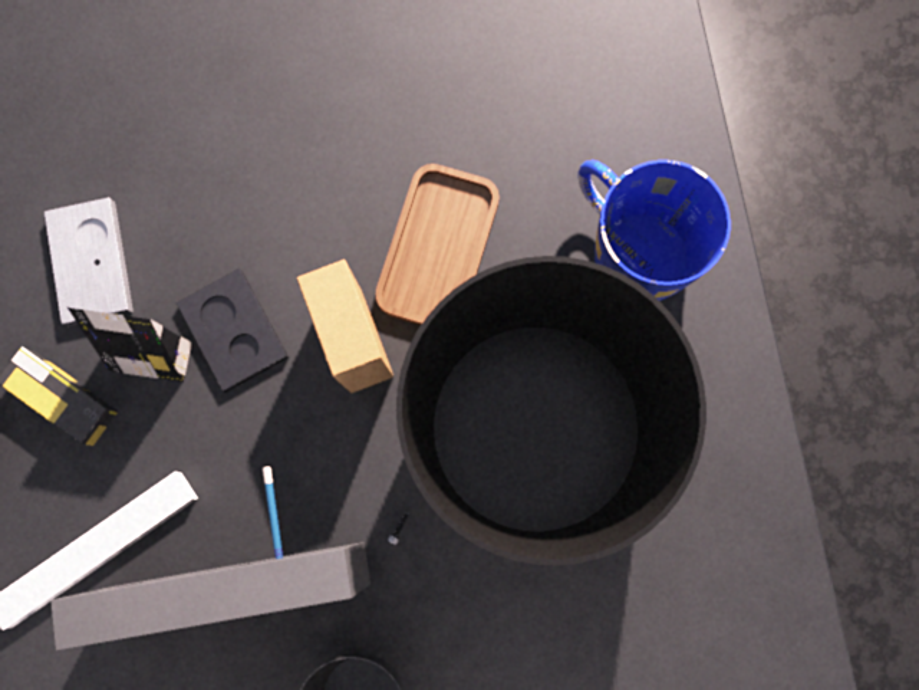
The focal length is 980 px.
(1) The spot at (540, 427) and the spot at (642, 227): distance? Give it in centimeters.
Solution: About 18 cm.
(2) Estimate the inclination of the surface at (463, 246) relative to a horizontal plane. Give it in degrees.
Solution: About 0°.
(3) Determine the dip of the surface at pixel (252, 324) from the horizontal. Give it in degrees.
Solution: About 0°.
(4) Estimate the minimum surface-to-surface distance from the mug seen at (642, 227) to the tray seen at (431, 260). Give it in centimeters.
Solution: About 7 cm.
